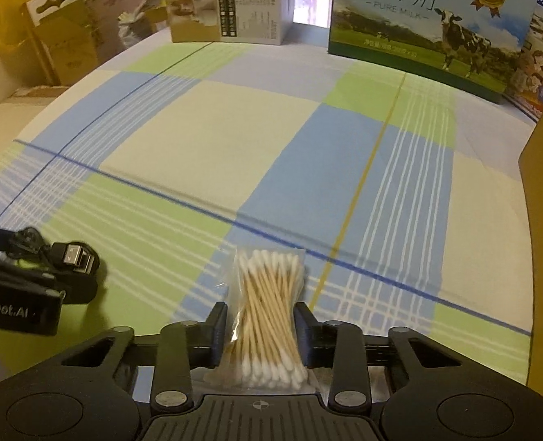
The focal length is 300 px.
What is the distance between the camera and the cotton swab packet located at [267, 322]?
about 13.0 cm
I'd like the distance from the camera to pixel [166, 147].
about 25.8 cm
Is pixel [450, 111] at a shallower depth than pixel [61, 263]?
no
What's the camera's distance to pixel [255, 218]?
about 20.8 cm
